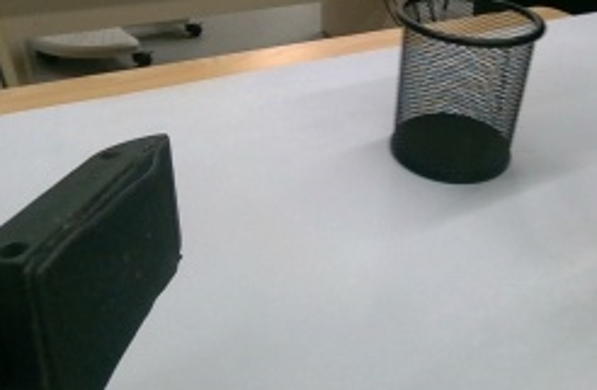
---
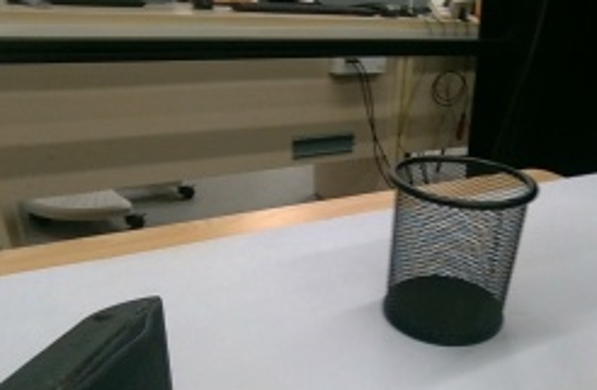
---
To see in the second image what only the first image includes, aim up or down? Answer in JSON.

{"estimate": "down"}

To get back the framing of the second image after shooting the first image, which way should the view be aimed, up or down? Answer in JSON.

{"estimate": "up"}

